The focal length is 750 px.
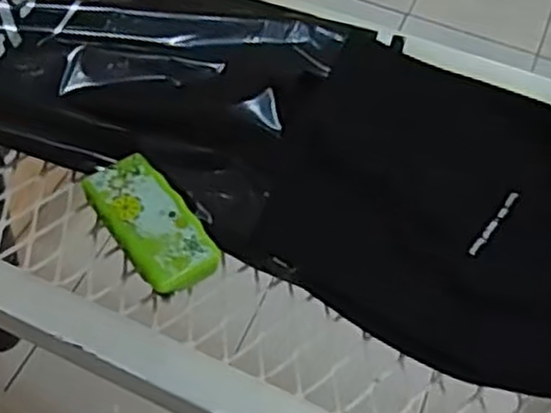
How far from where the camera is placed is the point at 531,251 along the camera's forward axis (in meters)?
0.532

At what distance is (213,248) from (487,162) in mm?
219

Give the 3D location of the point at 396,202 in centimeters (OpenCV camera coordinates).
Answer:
(8.5, -0.3, 56.1)

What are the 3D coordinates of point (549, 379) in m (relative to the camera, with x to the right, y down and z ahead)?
(0.160, 0.102, 0.480)

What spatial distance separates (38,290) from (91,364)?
64 mm

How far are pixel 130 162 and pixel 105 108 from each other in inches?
2.49

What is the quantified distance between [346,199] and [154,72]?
17.7 centimetres

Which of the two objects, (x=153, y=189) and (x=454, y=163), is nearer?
(x=153, y=189)

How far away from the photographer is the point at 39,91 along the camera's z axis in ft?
1.829

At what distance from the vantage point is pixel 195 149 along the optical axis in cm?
55.5

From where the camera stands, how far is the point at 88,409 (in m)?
1.506

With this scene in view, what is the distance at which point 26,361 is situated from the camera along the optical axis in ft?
5.007

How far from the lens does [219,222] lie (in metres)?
0.514

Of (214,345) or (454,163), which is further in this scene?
(454,163)

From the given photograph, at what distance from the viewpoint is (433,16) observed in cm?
242.3

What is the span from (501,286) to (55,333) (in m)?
0.293

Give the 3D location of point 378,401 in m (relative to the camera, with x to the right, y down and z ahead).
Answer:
(0.061, 0.119, 0.480)

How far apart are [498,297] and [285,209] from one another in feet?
0.495

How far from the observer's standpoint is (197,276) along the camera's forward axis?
19.17 inches

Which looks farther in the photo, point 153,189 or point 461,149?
point 461,149

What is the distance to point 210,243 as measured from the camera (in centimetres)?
49.2
